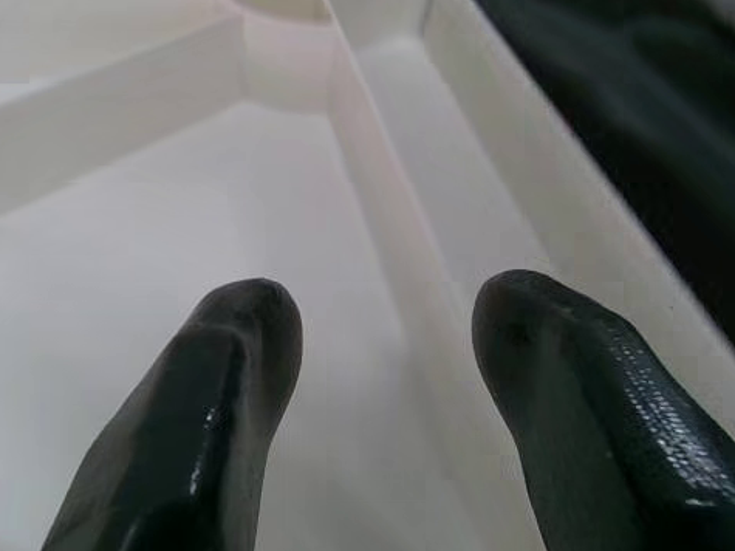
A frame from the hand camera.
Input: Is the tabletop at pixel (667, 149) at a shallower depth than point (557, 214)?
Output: no
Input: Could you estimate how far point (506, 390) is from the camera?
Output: Around 94 millimetres.
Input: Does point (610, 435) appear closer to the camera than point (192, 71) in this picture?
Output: yes
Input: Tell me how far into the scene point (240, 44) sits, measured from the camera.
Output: That's 214 millimetres.
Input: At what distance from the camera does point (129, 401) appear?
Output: 68 millimetres.
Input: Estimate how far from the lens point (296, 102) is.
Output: That's 218 millimetres.
